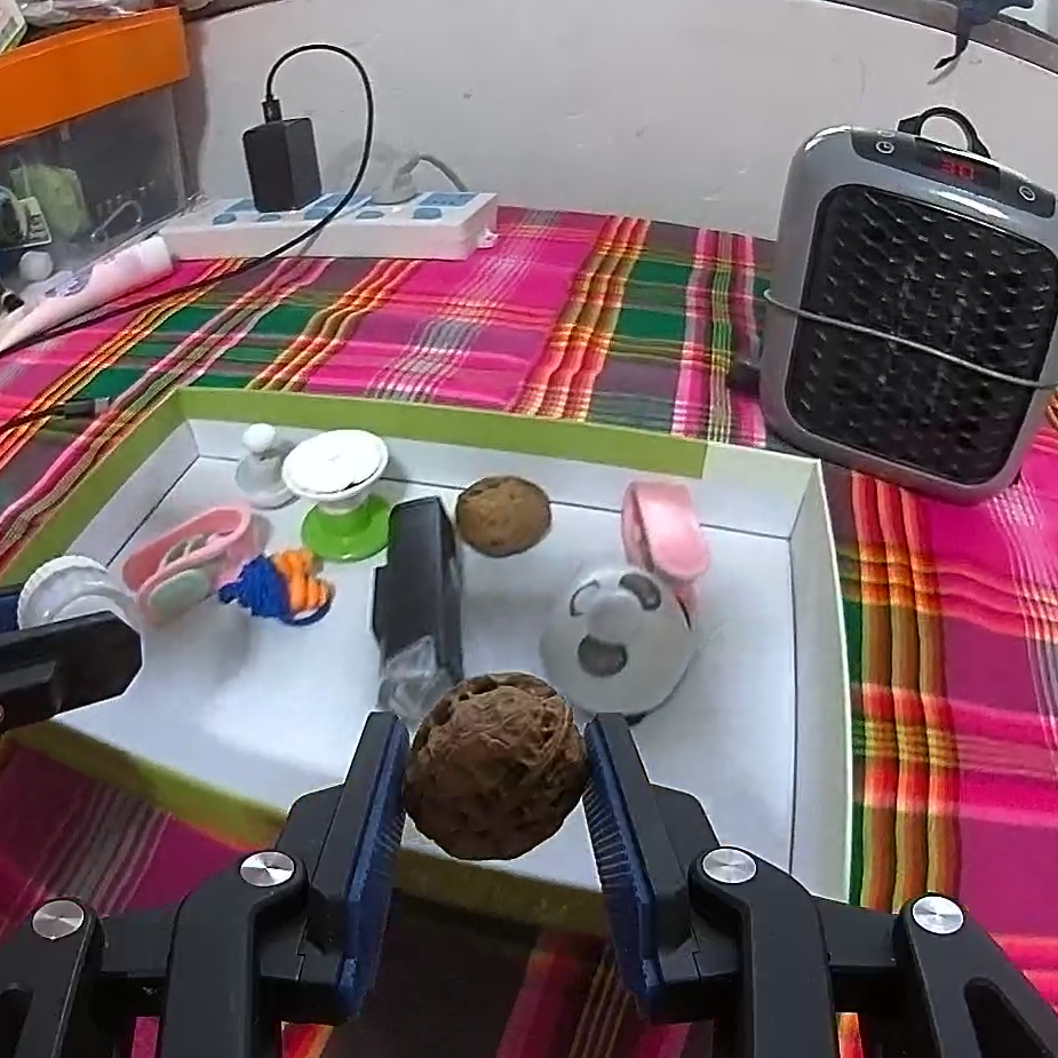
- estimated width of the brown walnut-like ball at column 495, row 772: 3 cm
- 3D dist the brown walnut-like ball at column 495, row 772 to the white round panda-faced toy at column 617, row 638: 9 cm
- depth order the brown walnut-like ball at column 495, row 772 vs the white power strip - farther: the white power strip
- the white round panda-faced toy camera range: 18 cm
